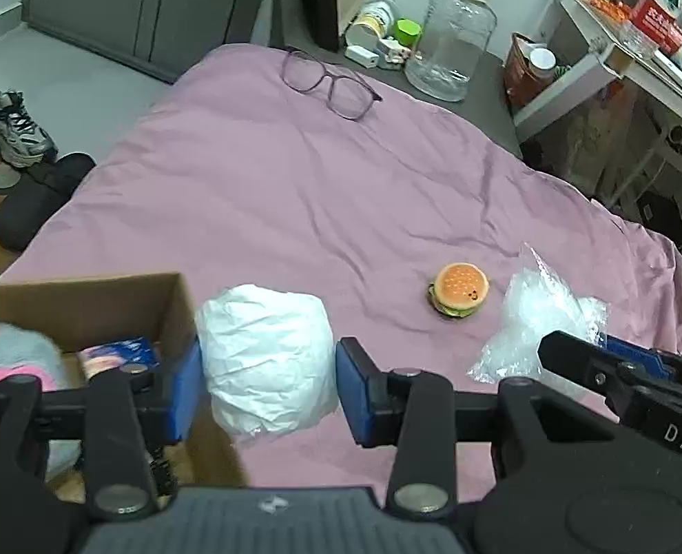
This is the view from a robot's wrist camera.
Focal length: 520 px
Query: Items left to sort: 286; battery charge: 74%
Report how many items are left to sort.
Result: There are 286 items left to sort.
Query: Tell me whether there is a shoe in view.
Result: Yes, at the left.
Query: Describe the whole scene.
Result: A black gripper with blue pads holds a crumpled white bundle above a surface covered in pink fabric. A toy hamburger, a crinkled clear plastic bag and a pair of glasses lie on the fabric, with an open cardboard box at the left. Behind it are a glass jar and other small items, and a shoe is on the floor.
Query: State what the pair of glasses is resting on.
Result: The glasses are resting on the pink fabric.
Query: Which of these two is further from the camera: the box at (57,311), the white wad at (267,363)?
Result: the box
